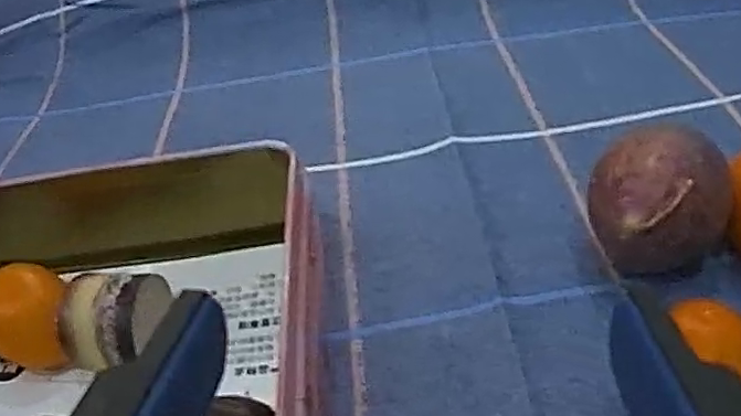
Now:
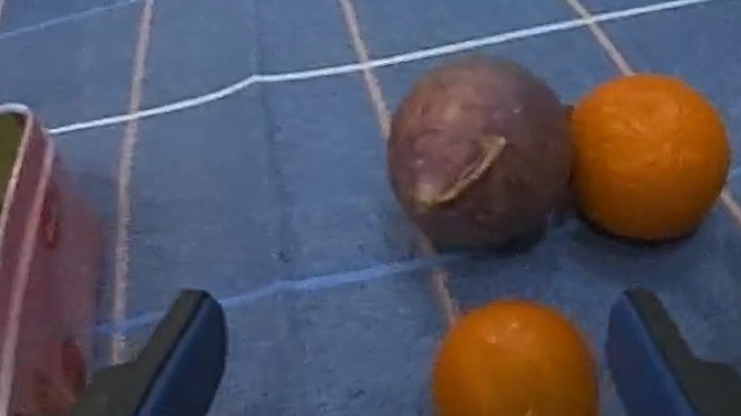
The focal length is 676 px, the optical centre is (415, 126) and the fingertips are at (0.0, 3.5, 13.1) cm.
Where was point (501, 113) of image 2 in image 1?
[688, 162]
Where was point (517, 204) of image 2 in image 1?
[696, 234]
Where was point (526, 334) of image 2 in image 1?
[716, 323]
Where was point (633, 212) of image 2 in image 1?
out of view
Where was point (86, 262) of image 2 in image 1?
[321, 281]
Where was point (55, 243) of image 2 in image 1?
[315, 261]
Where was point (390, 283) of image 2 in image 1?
[588, 299]
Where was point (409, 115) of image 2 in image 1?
[613, 164]
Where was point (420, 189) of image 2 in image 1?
[625, 219]
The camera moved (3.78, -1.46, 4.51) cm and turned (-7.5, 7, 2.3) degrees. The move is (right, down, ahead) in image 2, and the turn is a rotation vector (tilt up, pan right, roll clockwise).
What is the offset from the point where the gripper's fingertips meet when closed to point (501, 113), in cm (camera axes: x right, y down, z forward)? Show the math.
Match in image 1: (688, 162)
Lens distortion: too large to triangulate
Estimated depth: about 15.3 cm
Right of the camera = (x - centre x) * depth / focal length = (501 - 415) * 15.3 / 676 = 1.9 cm
Down from the camera = (y - centre y) * depth / focal length = (113 - 126) * 15.3 / 676 = -0.3 cm
Offset = (right, down, depth) - fingertips = (1.9, -0.3, 15.3) - (0.0, 3.5, 13.1) = (1.9, -3.8, 2.2) cm
Would closing now pinch that exact spot? no
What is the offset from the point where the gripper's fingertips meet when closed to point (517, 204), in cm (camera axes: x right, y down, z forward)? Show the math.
Match in image 1: (696, 234)
Lens distortion: too large to triangulate
Estimated depth: about 15.5 cm
Right of the camera = (x - centre x) * depth / focal length = (517 - 415) * 15.5 / 676 = 2.3 cm
Down from the camera = (y - centre y) * depth / focal length = (204 - 126) * 15.5 / 676 = 1.8 cm
Offset = (right, down, depth) - fingertips = (2.3, 1.8, 15.5) - (0.0, 3.5, 13.1) = (2.3, -1.7, 2.4) cm
Would closing now pinch that exact spot? no
